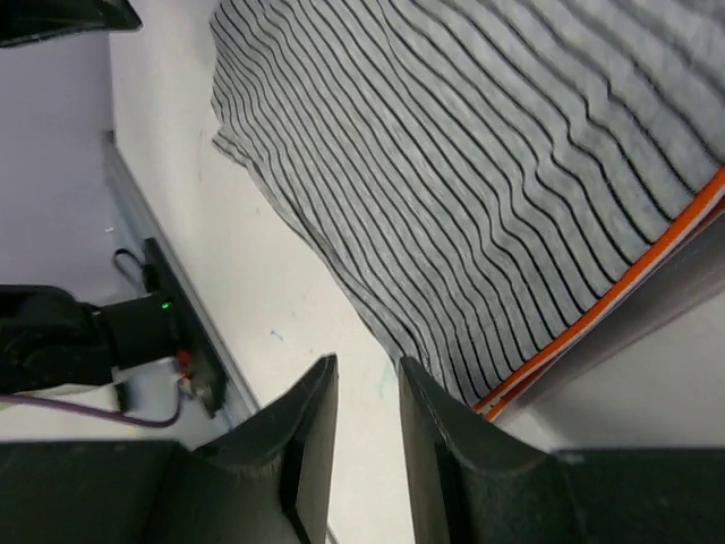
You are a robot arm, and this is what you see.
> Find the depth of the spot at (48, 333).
approximately 33.5 cm
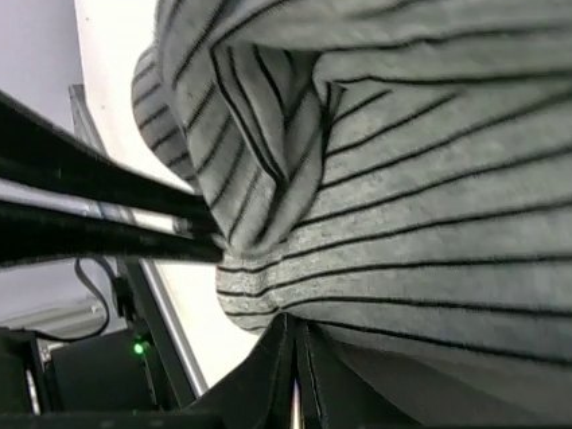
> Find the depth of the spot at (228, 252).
approximately 13.9 cm
